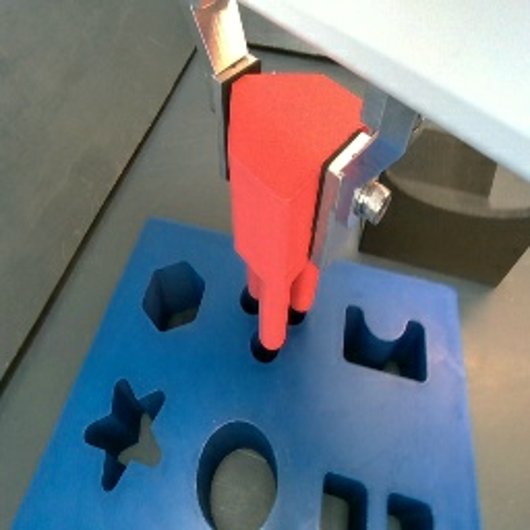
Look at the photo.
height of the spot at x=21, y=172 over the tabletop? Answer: 5.6 cm.
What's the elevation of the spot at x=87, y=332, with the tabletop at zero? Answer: 0.0 cm.
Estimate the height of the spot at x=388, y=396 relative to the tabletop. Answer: 5.0 cm.
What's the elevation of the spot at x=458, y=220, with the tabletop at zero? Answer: 5.0 cm.
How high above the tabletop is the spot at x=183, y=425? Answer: 5.0 cm.
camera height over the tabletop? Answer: 23.7 cm.
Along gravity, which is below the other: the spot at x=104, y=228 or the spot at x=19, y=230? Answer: The spot at x=104, y=228.
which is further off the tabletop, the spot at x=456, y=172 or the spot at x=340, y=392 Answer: The spot at x=340, y=392.
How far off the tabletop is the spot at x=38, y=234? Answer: 3.0 cm.
